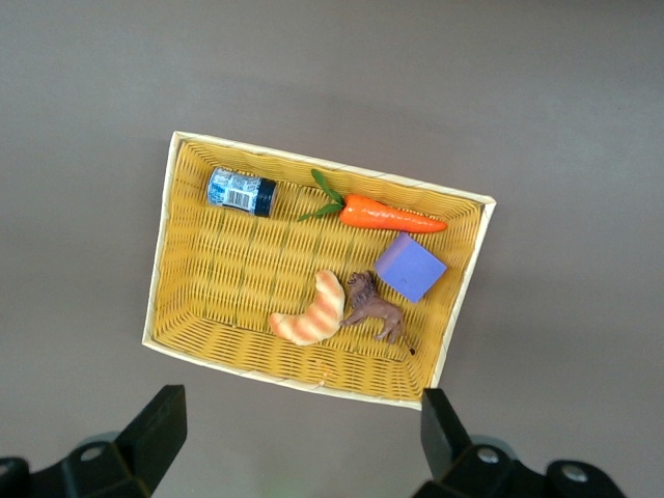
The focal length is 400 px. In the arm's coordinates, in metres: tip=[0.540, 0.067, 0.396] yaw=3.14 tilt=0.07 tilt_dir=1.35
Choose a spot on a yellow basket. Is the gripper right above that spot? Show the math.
Yellow basket: pixel (322, 173)
Going straight down, the gripper lands at: (326, 249)
Offset right in the image ≈ -0.002 m
Offset up in the image ≈ 0.091 m
Image right, in the arm's axes = (cos(yaw), sin(yaw)) = (cos(3.14), sin(3.14)) = (-1.000, 0.002)
Image up, in the arm's axes = (-sin(yaw), cos(yaw)) = (-0.002, -1.000)
Move = offset right × image right + offset up × image up = -0.002 × (-1.000, 0.002) + 0.091 × (-0.002, -1.000) = (0.002, -0.091) m
Goal = tip + move = (0.540, 0.067) + (0.002, -0.091) = (0.542, -0.024) m
Length of the move = √(0.002² + (-0.091)²) = 0.091 m
Lined up (within 0.02 m)? 0.091 ≥ 0.02, so no
